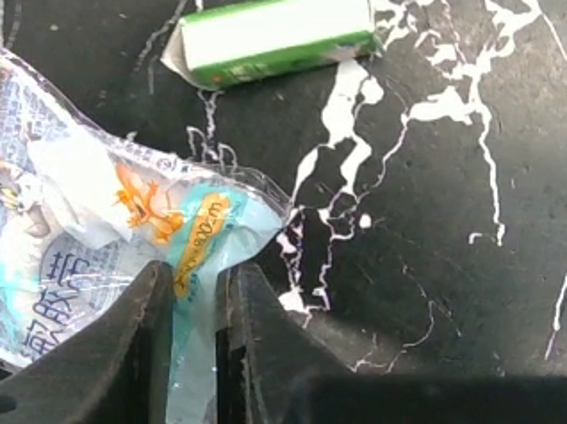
(1) Is the green-and-white carton at (220, 47) small enough across to fit a 0.4 inches opening?
(a) Yes
(b) No
Solution: (b) No
(2) Let me know the depth of the teal packet at (9, 216).
(a) 5.9 inches
(b) 9.7 inches
Solution: (a) 5.9 inches
